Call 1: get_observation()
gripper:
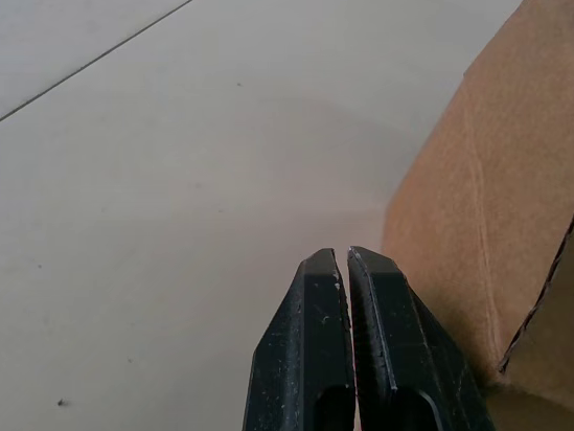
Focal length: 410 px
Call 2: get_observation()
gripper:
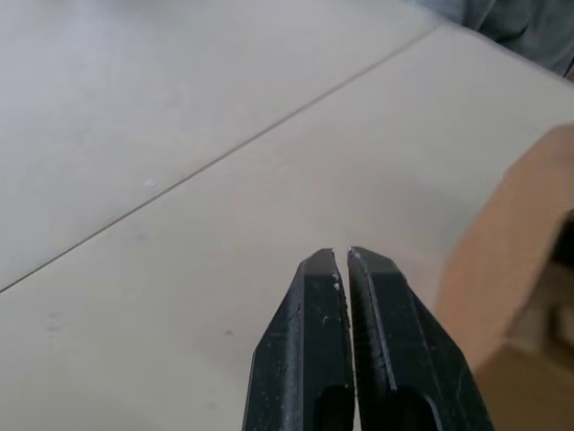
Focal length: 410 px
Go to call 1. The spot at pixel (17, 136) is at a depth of 15 centimetres.
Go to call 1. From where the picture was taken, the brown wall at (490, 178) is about 9 centimetres away.
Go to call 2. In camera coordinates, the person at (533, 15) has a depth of 79 centimetres.
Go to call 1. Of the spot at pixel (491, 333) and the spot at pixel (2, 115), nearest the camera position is the spot at pixel (491, 333).
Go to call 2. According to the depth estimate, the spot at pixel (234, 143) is 25 centimetres from the camera.
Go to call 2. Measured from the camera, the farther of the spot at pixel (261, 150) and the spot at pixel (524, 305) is the spot at pixel (261, 150).
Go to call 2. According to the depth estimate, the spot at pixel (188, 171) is 23 centimetres from the camera.
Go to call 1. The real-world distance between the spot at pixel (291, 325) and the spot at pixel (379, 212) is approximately 10 centimetres.
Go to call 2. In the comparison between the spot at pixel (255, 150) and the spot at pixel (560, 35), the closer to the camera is the spot at pixel (255, 150).
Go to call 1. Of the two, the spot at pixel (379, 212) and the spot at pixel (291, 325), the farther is the spot at pixel (379, 212).
